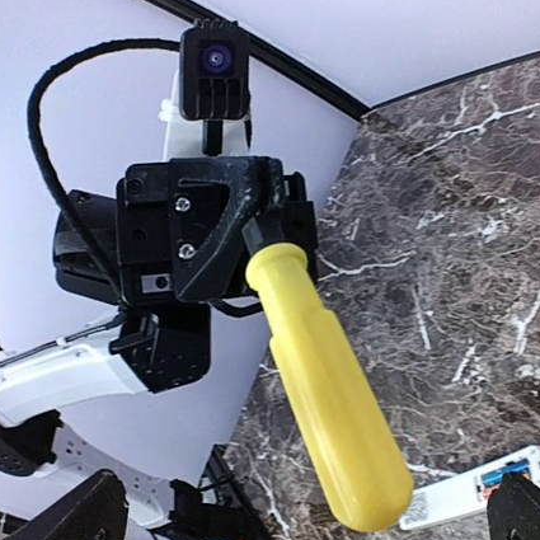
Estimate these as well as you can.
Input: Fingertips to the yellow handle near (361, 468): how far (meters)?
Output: about 0.019m
